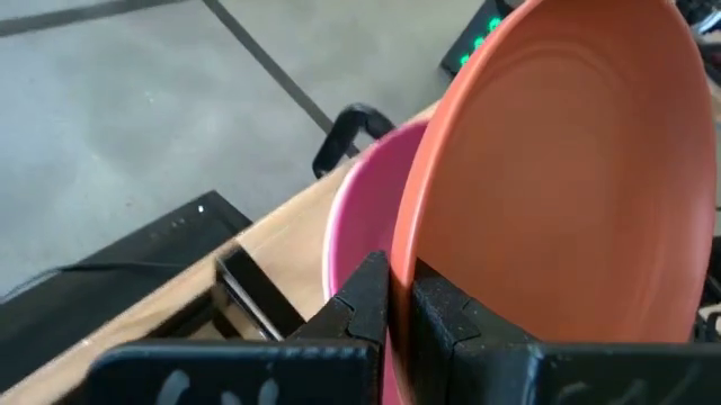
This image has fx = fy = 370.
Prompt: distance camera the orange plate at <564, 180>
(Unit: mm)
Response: 149mm

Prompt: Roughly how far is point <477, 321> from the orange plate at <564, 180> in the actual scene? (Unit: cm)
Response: 10.8cm

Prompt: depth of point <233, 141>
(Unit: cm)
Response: 139.7cm

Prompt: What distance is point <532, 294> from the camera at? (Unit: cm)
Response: 14.6cm

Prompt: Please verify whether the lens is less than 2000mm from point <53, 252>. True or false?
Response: true

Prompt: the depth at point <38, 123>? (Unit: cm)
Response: 115.1cm

